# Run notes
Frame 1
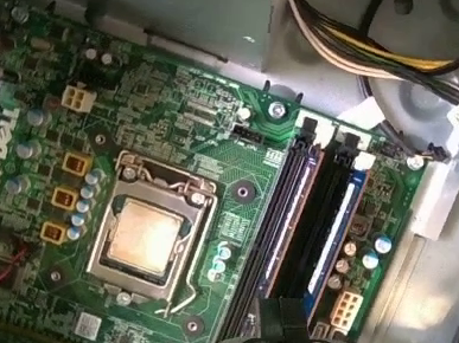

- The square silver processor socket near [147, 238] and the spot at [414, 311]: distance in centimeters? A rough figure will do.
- That's roughly 15 cm.
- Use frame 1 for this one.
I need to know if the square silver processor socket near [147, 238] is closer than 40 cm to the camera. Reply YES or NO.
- YES
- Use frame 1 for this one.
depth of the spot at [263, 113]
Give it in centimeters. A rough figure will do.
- Its depth is about 23 cm.
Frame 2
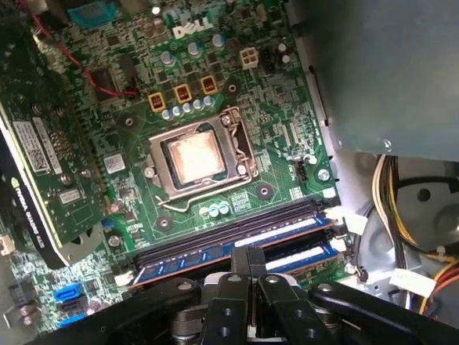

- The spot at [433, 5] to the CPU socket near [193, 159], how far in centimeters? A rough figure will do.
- Roughly 15 cm in a straight line.
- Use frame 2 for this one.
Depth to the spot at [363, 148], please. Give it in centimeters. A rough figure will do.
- Approximately 18 cm.
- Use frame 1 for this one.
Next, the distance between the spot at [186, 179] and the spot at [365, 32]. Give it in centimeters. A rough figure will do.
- It's about 11 cm.
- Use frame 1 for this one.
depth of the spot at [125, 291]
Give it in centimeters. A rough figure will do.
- Close to 24 cm.
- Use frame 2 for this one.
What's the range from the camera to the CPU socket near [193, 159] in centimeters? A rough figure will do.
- It's roughly 21 cm from the lens.
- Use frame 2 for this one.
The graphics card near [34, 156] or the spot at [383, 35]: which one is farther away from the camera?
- The graphics card near [34, 156] is deeper.
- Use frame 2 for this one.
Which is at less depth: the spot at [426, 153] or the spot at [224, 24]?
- I'd say the spot at [426, 153].
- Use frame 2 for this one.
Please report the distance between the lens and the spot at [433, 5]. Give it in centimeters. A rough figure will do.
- 10 cm, roughly.
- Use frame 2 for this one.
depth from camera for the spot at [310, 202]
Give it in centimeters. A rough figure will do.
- About 22 cm from the camera.
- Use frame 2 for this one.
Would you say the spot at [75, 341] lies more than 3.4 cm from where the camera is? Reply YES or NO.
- YES
